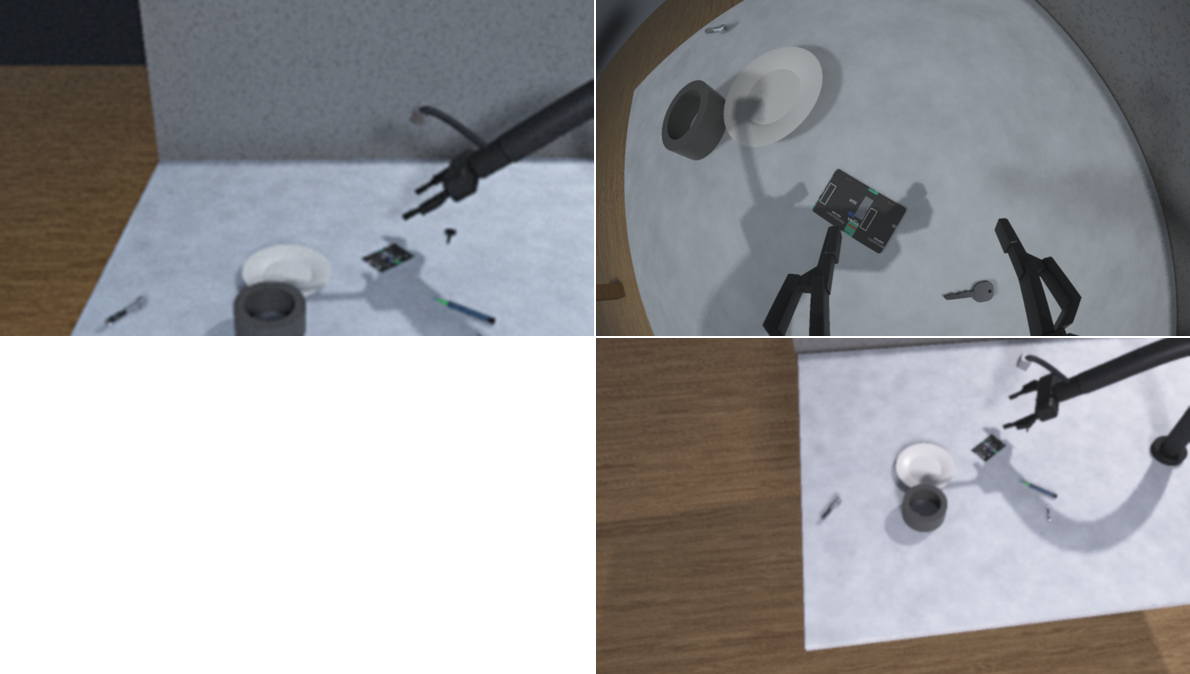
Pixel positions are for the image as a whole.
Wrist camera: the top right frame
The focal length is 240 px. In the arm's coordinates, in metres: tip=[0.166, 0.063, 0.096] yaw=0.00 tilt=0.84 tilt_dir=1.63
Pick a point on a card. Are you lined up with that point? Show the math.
Card: at (858, 211)
Going straight down, the gripper lands at: (916, 229)
Gap right in the picture ≈ -0.057 m
Gap up in the picture ≈ 0.020 m
Picture right, in the arm's axes = (cos(yaw), sin(yaw)) = (cos(0.00), sin(0.00)) = (1.000, 0.000)
Picture up, in the arm's axes = (-sin(yaw), cos(yaw)) = (0.000, 1.000)
Move = gap right × picture right + gap up × picture up = -0.057 × (1.000, 0.000) + 0.020 × (0.000, 1.000) = (-0.057, 0.020) m
Goal = tip + move = (0.166, 0.063) + (-0.057, 0.020) = (0.109, 0.083) m
Distance to move = √((-0.057)² + 0.020²) = 0.060 m
Lined up (within 0.02 m)? 0.060 ≥ 0.02, so no
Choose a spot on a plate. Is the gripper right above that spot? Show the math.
Plate: at (772, 95)
Going straight down, the gripper lands at: (916, 229)
Gap right in the picture ≈ -0.176 m
Gap up in the picture ≈ 0.166 m
Picture right, in the arm's axes = (cos(yaw), sin(yaw)) = (cos(0.00), sin(0.00)) = (1.000, 0.000)
Picture up, in the arm's axes = (-sin(yaw), cos(yaw)) = (0.000, 1.000)
Move = gap right × picture right + gap up × picture up = -0.176 × (1.000, 0.000) + 0.166 × (0.000, 1.000) = (-0.176, 0.166) m
Goal = tip + move = (0.166, 0.063) + (-0.176, 0.166) = (-0.010, 0.229) m
Distance to move = √((-0.176)² + 0.166²) = 0.242 m
Lined up (within 0.02 m)? 0.242 ≥ 0.02, so no
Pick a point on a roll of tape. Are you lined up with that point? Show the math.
Roll of tape: at (703, 125)
Going straight down, the gripper lands at: (916, 229)
Gap right in the picture ≈ -0.257 m
Gap up in the picture ≈ 0.119 m
Picture right, in the arm's axes = (cos(yaw), sin(yaw)) = (cos(0.00), sin(0.00)) = (1.000, 0.000)
Picture up, in the arm's axes = (-sin(yaw), cos(yaw)) = (0.000, 1.000)
Move = gap right × picture right + gap up × picture up = -0.257 × (1.000, 0.000) + 0.119 × (0.000, 1.000) = (-0.257, 0.119) m
Goal = tip + move = (0.166, 0.063) + (-0.257, 0.119) = (-0.091, 0.182) m
Distance to move = √((-0.257)² + 0.119²) = 0.283 m
Lined up (within 0.02 m)? 0.283 ≥ 0.02, so no
